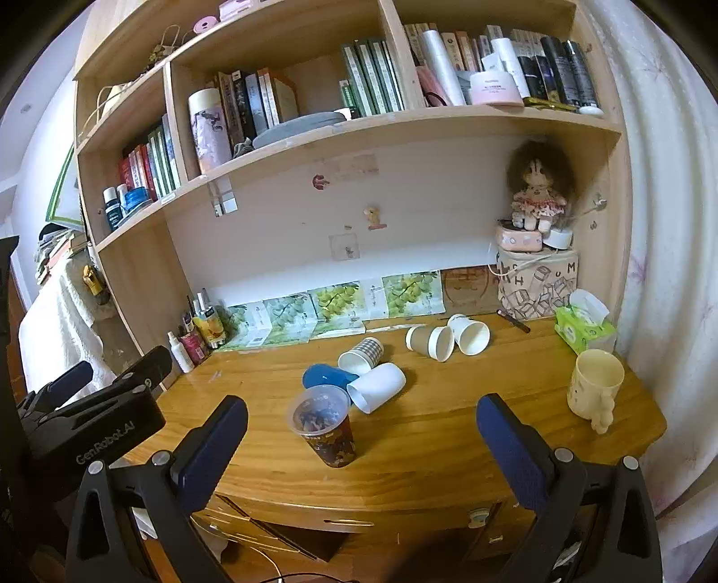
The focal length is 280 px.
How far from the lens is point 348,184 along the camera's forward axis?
0.625m

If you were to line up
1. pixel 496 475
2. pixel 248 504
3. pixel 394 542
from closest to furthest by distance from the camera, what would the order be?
pixel 496 475
pixel 248 504
pixel 394 542

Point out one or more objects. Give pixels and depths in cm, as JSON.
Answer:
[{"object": "counter", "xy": [448, 431], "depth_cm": 39.6}, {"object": "blue cup", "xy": [325, 375], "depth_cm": 50.1}]

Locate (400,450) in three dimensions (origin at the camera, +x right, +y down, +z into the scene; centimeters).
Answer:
(5.7, 20.4, 38.7)

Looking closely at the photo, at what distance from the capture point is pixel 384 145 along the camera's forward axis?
0.565m

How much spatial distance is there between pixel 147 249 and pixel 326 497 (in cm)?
79.9

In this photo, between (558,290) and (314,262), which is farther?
(314,262)

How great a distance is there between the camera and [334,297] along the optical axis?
30.71 inches

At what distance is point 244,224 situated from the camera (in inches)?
27.32

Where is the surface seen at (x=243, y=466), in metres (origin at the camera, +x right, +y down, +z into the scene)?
(-0.208, 0.261, 0.399)

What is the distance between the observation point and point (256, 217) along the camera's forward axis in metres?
0.684

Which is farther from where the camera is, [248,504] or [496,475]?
[248,504]

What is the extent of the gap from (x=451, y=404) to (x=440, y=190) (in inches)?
19.32

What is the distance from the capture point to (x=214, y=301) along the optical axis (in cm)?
82.5

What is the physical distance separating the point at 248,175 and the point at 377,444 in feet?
1.869

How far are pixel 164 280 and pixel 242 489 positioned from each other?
660mm

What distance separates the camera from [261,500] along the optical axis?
1.105 ft

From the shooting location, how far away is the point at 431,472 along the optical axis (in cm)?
33.9
